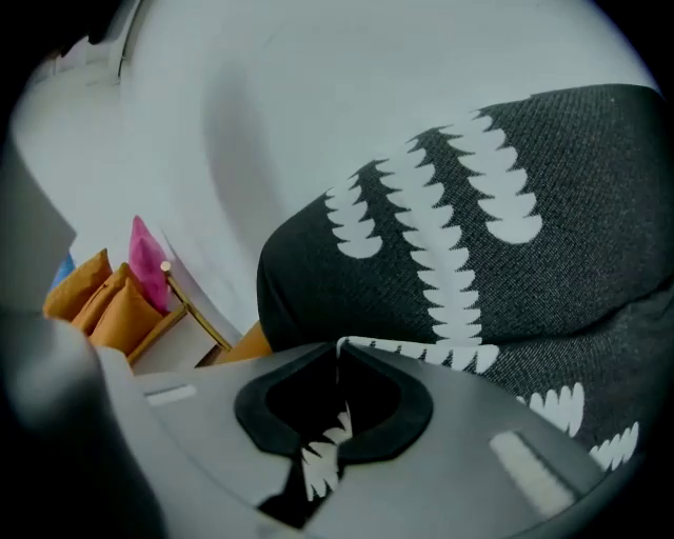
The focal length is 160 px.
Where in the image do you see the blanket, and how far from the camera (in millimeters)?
[474, 242], 96 millimeters

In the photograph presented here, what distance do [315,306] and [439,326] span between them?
0.14 metres

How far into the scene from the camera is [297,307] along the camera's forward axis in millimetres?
221

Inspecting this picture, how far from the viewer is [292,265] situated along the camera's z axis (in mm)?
207

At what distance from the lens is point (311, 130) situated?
0.16 m

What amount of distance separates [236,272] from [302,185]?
39.7 centimetres

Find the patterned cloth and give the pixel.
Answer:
[321, 458]

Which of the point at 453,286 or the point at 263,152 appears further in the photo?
the point at 263,152

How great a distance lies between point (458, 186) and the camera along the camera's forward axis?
0.09 metres

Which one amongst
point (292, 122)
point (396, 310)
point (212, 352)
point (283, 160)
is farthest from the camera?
point (212, 352)

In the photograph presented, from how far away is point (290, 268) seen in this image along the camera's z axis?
211 millimetres

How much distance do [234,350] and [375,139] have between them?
36.2cm

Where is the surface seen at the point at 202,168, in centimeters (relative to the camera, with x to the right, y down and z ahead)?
(-34.1, -24.4, 28.6)

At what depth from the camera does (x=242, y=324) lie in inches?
25.47

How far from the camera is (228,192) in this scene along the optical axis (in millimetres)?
290

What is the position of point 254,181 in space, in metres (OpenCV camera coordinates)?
(-0.152, -0.153, 0.245)

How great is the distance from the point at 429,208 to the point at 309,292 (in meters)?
0.16

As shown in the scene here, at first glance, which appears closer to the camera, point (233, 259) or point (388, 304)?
point (388, 304)

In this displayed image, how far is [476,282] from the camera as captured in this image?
0.331 feet
